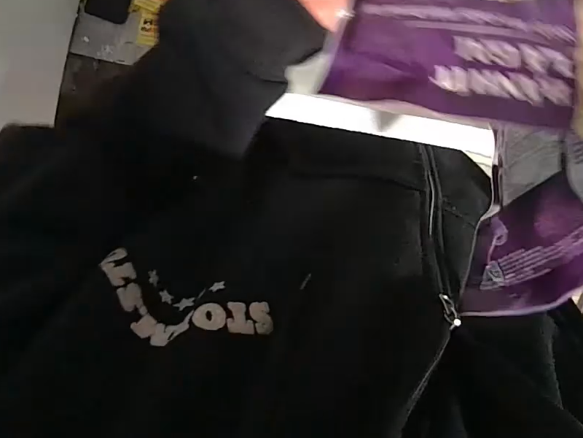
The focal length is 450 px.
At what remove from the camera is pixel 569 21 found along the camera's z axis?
0.552 ft

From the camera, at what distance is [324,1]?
0.228 metres

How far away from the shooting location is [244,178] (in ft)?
1.074

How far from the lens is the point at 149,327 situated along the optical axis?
0.198m

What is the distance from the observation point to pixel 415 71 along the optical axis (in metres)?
0.220

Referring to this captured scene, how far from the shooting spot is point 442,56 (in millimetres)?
208
